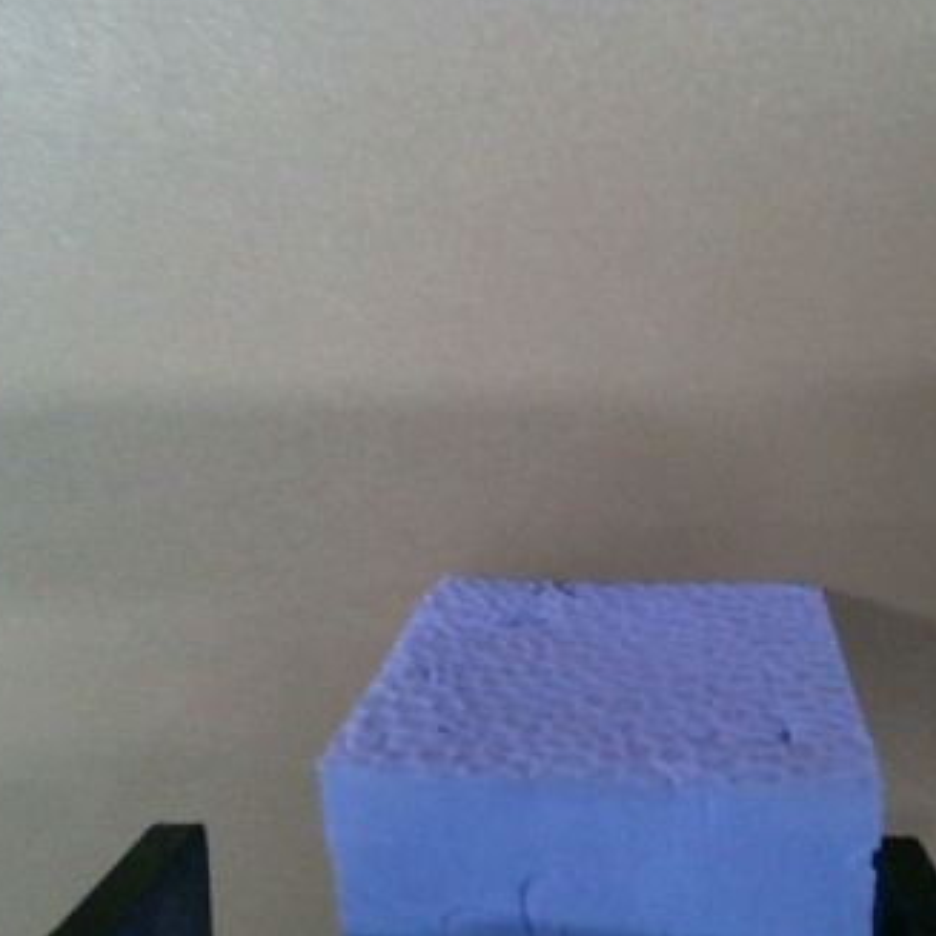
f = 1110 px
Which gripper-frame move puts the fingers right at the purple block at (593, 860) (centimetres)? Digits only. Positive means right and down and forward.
0.9, -2.6, -4.7
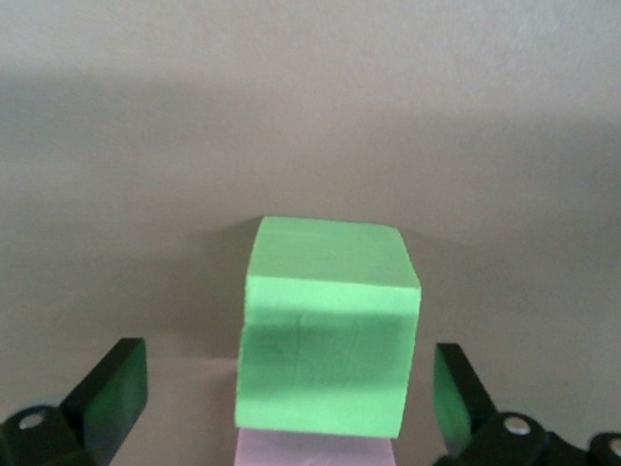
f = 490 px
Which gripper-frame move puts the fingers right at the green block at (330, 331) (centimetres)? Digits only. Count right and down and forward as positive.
1.3, -1.7, -1.2
